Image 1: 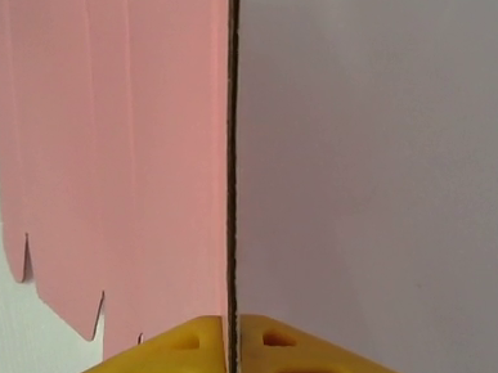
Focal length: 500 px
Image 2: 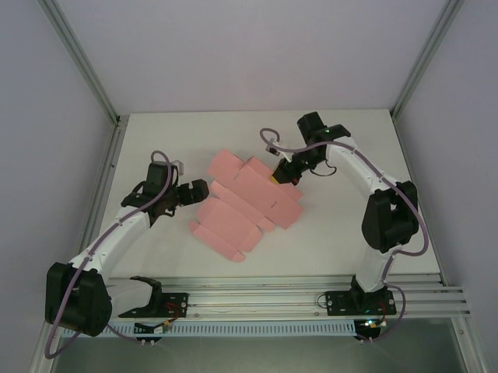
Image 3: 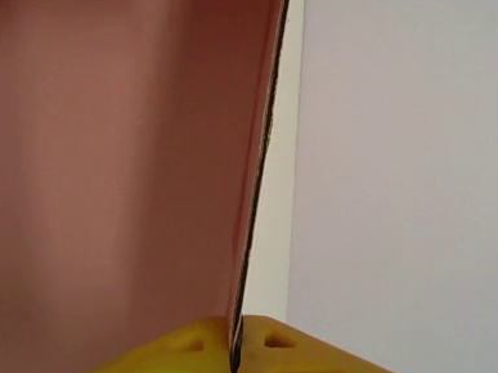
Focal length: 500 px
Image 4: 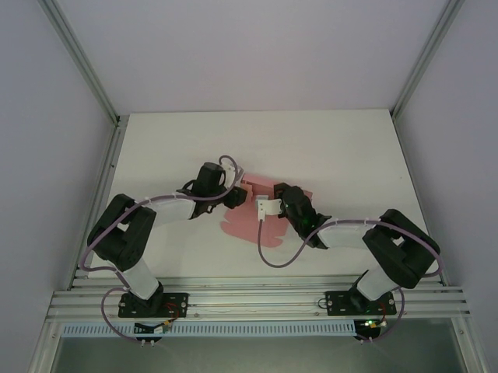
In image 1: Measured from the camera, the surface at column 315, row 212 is 267 millimeters away.
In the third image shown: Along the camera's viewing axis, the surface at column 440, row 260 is 489 millimeters out.
